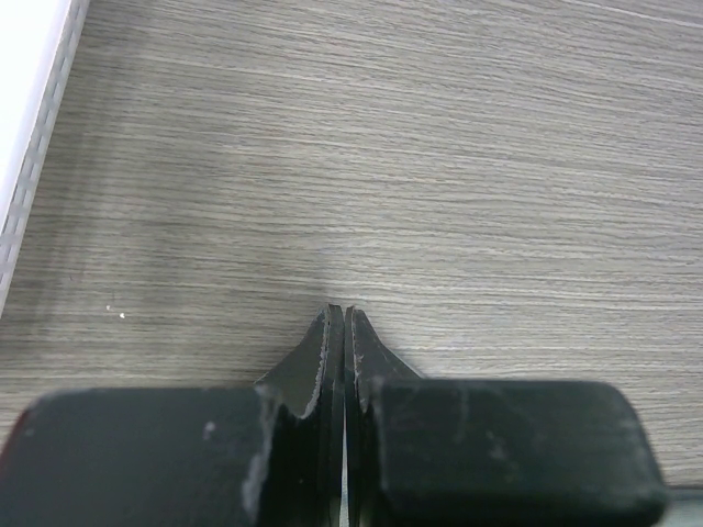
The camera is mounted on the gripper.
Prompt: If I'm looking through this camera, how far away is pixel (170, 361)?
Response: 187mm

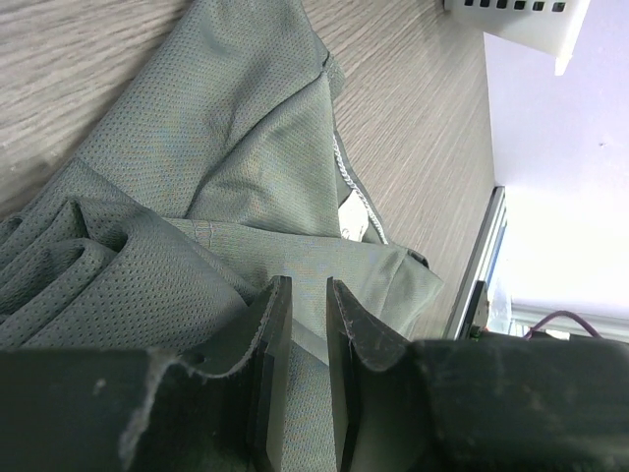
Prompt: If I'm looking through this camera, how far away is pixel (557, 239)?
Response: 667mm

